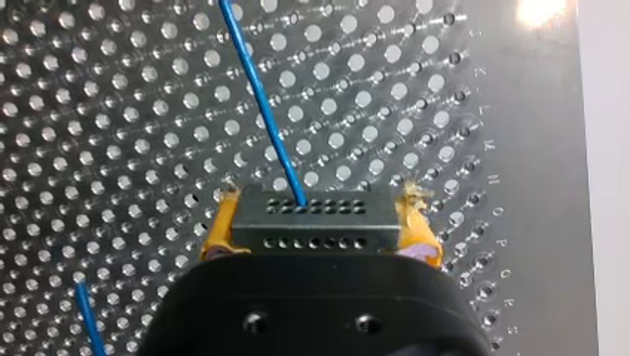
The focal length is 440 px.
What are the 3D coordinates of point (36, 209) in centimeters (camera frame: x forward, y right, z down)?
(30.5, -18.9, 1.8)

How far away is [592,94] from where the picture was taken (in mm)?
235

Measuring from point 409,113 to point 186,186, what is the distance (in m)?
0.14

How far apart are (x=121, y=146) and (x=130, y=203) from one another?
3.9 cm

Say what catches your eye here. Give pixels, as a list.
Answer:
- blue cable (262, 97)
- dark connector (312, 209)

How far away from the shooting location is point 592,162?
9.68 inches

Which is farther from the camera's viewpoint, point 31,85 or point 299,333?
point 31,85

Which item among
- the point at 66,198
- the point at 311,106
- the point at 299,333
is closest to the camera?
the point at 299,333

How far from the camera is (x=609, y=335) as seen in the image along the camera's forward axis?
0.28m

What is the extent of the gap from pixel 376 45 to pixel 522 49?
75 millimetres

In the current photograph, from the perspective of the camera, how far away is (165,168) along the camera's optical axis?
0.924ft

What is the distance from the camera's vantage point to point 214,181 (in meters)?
0.28

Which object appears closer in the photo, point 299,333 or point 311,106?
point 299,333

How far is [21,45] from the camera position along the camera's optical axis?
27.1 centimetres

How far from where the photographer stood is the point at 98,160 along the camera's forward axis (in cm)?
28.7

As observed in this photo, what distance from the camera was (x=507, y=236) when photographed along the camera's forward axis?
0.26 m

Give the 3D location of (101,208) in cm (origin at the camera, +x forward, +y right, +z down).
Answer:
(29.7, -14.1, 1.7)

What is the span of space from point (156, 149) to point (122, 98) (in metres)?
0.04
